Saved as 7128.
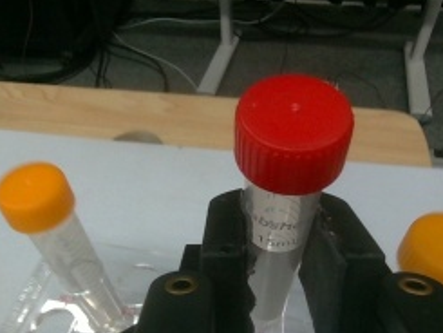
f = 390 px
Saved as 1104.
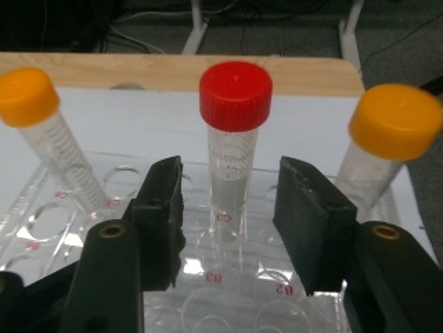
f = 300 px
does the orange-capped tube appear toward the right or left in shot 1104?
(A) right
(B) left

A

